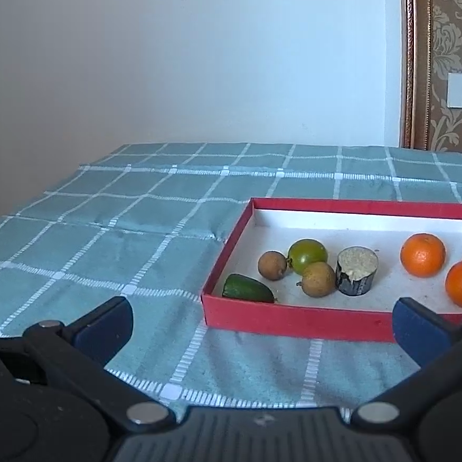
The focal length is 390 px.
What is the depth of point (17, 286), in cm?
34.2
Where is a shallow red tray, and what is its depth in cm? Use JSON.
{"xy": [301, 324], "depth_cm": 27.4}
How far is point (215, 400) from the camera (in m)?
0.230
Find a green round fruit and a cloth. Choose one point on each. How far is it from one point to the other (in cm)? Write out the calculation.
Green round fruit: at (307, 254), depth ≈ 34.0 cm
Cloth: at (90, 239), depth ≈ 42.9 cm
Offset in the image plane ≈ 24.2 cm
Depth offset = 42.9 − 34.0 = 8.9 cm
Straight-line distance = √(offset in the image plane² + depth offset²) = √(24.2² + 8.9²) = 25.8 cm
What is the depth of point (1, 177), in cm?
96.5
